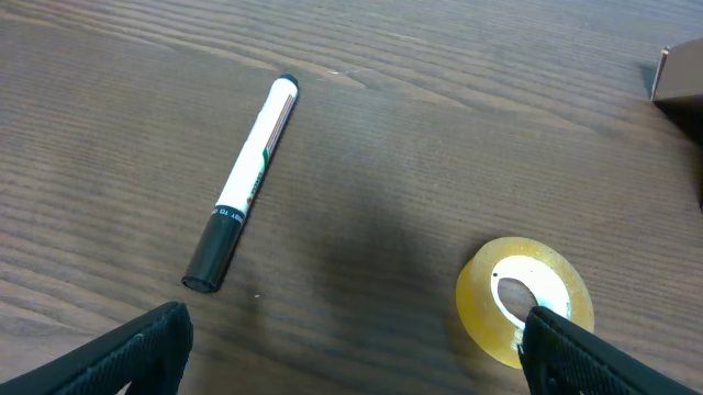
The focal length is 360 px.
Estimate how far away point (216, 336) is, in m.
0.151
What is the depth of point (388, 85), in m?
0.250
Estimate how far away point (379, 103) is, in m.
0.238
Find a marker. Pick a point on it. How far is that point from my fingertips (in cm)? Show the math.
Where the fingertips would meet: at (350, 324), depth: about 9.5 cm
Marker: at (244, 180), depth: about 18.3 cm
Forward = object depth - fingertip depth = 18.3 - 9.5 = 8.8 cm
Right of the fingertips: about -5.5 cm
Down from the fingertips: about -4.3 cm
Distance = sqrt(forward^2 + right^2 + down^2) = sqrt(8.8^2 + (-5.5)^2 + (-4.3)^2) = 11.2 cm
